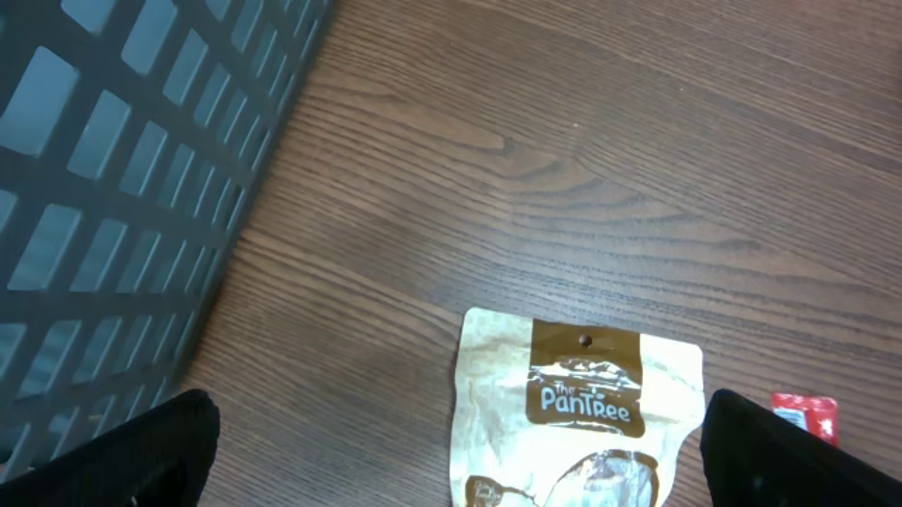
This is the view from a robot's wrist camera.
Q1. If the robot grabbed the tan Pantree pouch at (x=581, y=409) when it meant to grab the red packet at (x=809, y=410), did it err to the right or left?
A1. left

Q2. If a strip of tape covers one side edge of the picture far enough to hide the red packet at (x=809, y=410) but not the tan Pantree pouch at (x=581, y=409), which edge is it on: right or left?
A2. right

